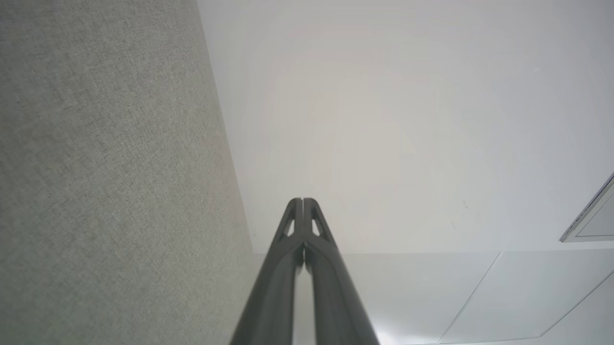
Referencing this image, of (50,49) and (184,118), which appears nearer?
(50,49)

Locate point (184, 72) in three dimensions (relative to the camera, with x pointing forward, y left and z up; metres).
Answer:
(0.252, 0.130, 0.098)

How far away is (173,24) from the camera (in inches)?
9.28

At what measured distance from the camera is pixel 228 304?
13.93 inches

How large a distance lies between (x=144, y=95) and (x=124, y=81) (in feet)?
0.066

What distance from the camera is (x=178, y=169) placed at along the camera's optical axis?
0.228 meters

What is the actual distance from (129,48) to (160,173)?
0.330 feet

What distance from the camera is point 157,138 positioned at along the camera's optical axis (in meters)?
0.200

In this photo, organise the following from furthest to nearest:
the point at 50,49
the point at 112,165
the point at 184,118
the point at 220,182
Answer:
the point at 220,182
the point at 184,118
the point at 112,165
the point at 50,49

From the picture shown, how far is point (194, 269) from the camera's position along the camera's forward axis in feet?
0.828

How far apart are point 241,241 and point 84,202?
13.59 inches

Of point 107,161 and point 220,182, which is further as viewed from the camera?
point 220,182

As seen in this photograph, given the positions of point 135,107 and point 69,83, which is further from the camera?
point 135,107

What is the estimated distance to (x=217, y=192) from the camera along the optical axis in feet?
1.078

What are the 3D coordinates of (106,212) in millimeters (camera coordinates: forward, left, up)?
(148, 128, -33)

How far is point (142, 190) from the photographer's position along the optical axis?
18.0 centimetres

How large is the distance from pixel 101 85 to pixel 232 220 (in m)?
0.292

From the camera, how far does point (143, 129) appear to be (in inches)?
7.23

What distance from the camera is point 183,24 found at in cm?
25.4

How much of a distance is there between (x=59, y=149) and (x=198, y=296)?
215 millimetres

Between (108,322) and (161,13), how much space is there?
256mm

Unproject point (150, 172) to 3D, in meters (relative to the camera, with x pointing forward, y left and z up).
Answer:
(0.190, 0.126, -0.009)

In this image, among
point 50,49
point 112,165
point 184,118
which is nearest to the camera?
point 50,49
